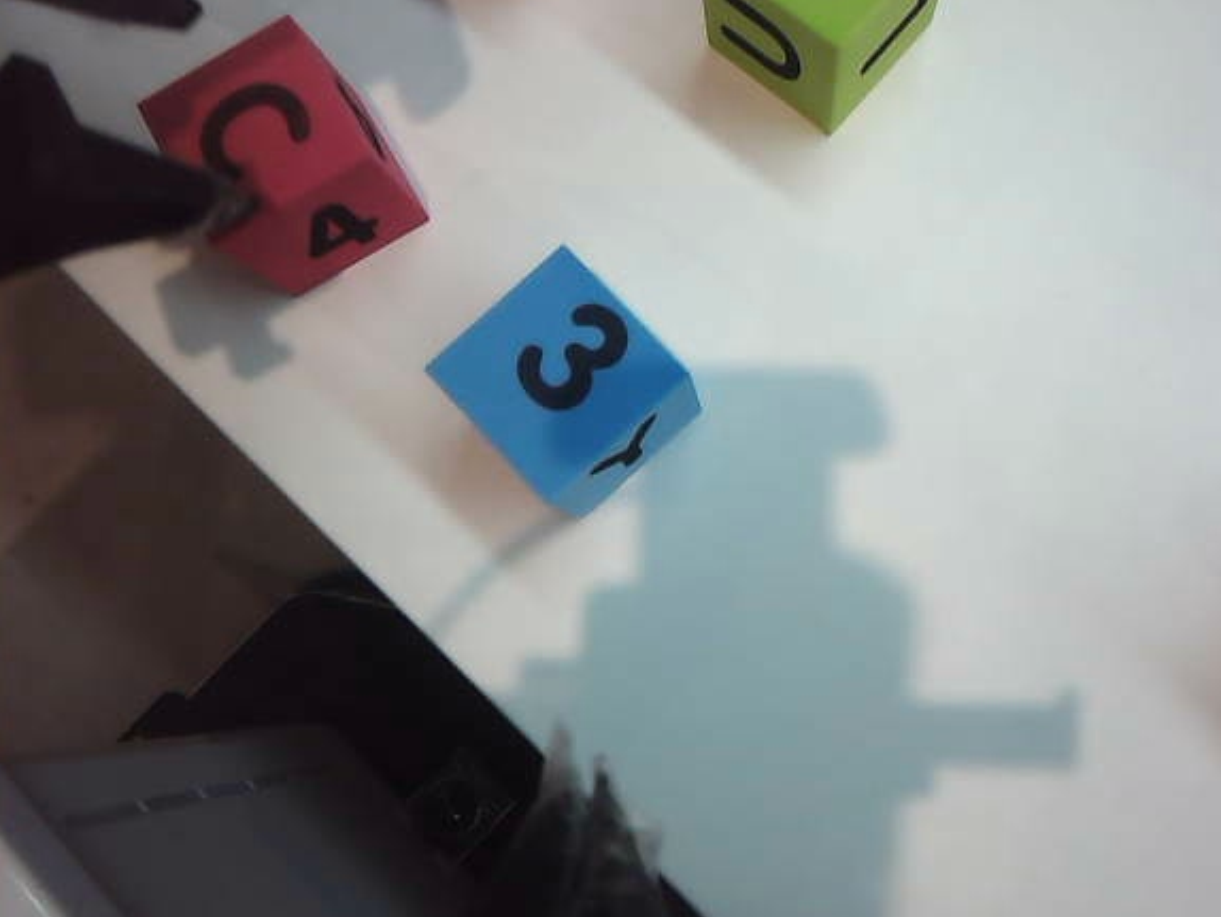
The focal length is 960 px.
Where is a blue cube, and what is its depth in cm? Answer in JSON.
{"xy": [573, 390], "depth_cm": 25.0}
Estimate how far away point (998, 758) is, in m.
0.27
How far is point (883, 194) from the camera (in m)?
0.30
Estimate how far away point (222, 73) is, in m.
0.27
